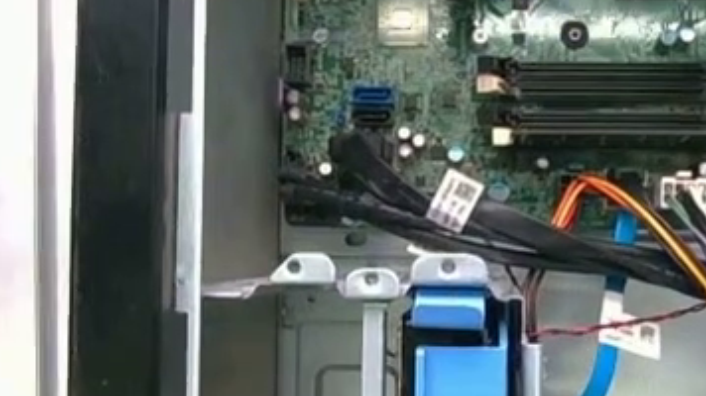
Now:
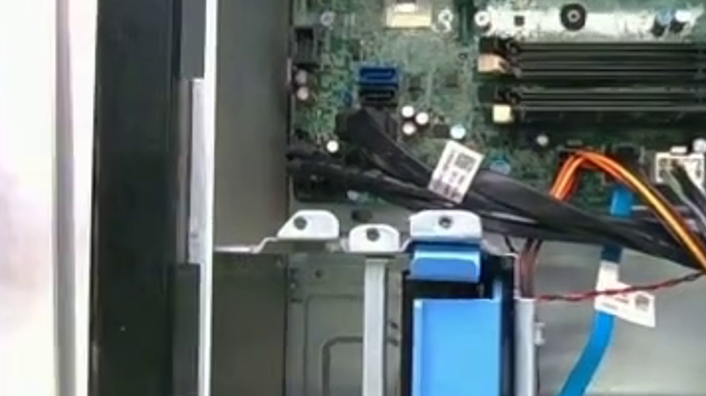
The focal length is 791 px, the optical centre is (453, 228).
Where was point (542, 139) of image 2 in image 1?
[542, 162]
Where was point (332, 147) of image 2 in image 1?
[324, 169]
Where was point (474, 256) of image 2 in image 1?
[479, 302]
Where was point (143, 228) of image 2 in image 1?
[126, 275]
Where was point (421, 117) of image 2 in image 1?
[417, 139]
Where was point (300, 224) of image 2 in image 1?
[294, 268]
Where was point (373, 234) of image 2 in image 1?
[372, 278]
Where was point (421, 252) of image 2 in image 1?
[423, 298]
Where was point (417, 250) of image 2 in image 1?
[418, 295]
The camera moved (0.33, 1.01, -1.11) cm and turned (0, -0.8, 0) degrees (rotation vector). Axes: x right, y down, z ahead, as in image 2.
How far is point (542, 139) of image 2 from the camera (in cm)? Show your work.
Match in image 1: (542, 162)
Lens distortion: small
With the camera's turn undone = (542, 162) rotated by (0, 0.8, 0) degrees = (553, 162)
Disparity in y = 162 − 139 = 23 px
Pixels from centre = 162 − 228 = -66 px
Depth = (focal length × move down − pixels from centre × move ahead) ÷ disparity = (791 × 1.01 − (-66) × (-1.11)) ÷ 23 = (798.91 − 73.26) ÷ 23 = 725.65 ÷ 23 = 31.6 cm
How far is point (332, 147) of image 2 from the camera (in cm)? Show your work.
Match in image 1: (324, 169)
Lens distortion: small
With the camera's turn undone = (324, 169) rotated by (0, 0.8, 0) degrees = (335, 169)
Disparity in y = 169 − 147 = 22 px
Pixels from centre = 169 − 228 = -59 px
Depth = (focal length × move down − pixels from centre × move ahead) ÷ disparity = (791 × 1.01 − (-59) × (-1.11)) ÷ 22 = (798.91 − 65.49) ÷ 22 = 733.42 ÷ 22 = 33.3 cm
